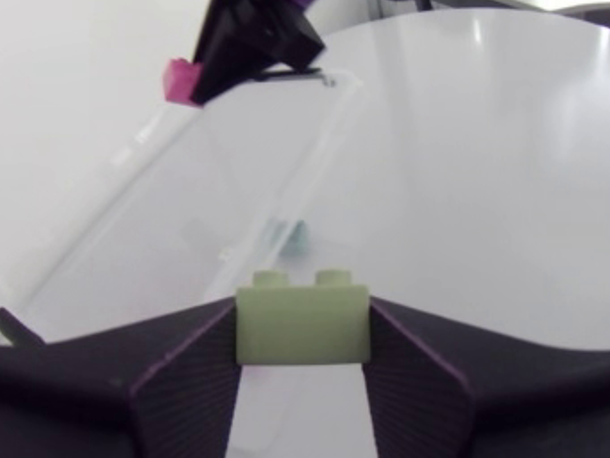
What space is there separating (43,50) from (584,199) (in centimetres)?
70.9

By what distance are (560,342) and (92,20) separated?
70.8 centimetres

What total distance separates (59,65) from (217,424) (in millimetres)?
582

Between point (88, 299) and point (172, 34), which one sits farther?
point (172, 34)

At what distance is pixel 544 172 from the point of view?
1.340 ft

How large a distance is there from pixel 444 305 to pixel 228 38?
27.2 cm

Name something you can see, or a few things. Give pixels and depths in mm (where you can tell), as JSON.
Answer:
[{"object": "pink duplo brick", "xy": [181, 79], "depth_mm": 258}, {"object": "clear plastic container", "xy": [176, 190]}, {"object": "lime-green duplo brick", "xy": [305, 321], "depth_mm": 97}]

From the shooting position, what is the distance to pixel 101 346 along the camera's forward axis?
0.187ft

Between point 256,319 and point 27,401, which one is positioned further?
point 256,319

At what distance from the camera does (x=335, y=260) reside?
0.40 metres

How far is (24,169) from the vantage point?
457 millimetres

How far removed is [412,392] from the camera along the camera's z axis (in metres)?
0.07

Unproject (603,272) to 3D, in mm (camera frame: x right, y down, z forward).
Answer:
(277, 47, 302)

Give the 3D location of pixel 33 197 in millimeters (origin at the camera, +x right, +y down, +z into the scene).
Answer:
(-381, -37, 476)

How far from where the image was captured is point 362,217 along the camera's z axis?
17.27 inches

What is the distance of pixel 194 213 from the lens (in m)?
0.52

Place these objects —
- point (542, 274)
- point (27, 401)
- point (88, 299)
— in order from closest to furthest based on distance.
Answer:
point (27, 401), point (542, 274), point (88, 299)

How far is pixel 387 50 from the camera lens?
0.73 m
